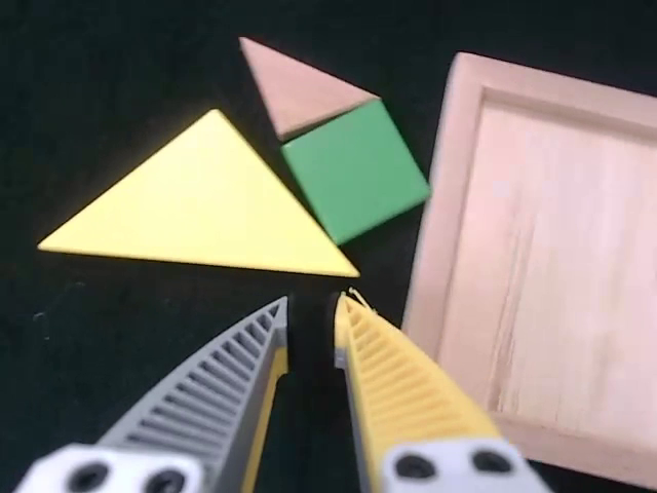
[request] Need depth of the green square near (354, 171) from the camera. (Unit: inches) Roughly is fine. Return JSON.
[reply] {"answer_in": 6}
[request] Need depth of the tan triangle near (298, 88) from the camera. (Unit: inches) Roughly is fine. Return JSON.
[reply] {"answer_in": 6}
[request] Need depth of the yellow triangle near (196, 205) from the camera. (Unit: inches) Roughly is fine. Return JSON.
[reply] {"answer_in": 6}
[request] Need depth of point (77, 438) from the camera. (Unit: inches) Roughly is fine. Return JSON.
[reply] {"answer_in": 6}
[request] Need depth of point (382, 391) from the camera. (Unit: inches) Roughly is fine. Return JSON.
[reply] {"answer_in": 4}
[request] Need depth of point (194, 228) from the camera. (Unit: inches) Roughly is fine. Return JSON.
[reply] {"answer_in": 6}
